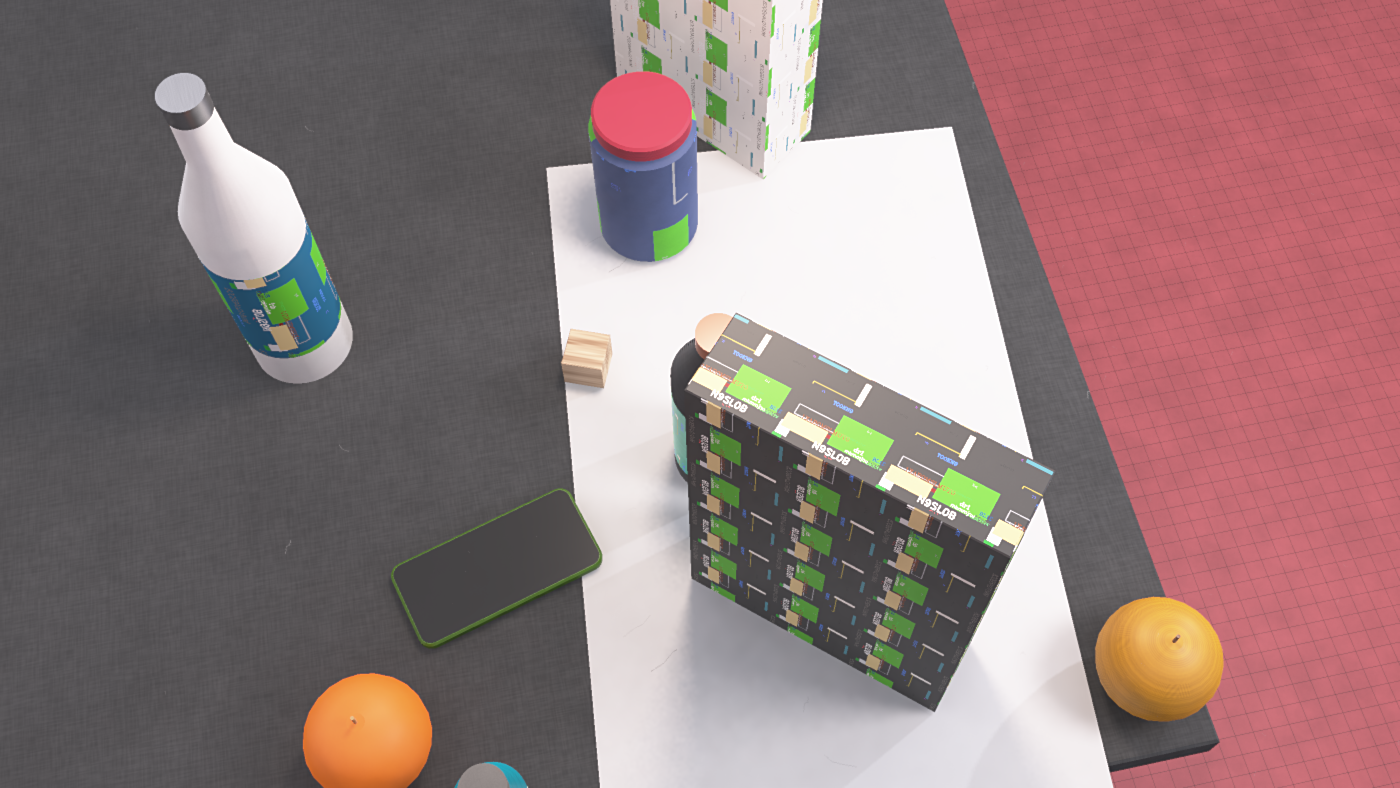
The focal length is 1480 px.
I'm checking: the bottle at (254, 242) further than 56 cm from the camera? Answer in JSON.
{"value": true}
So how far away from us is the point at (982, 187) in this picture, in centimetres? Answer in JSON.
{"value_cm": 121.5}
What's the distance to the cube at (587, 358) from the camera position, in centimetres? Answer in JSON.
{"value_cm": 110.9}
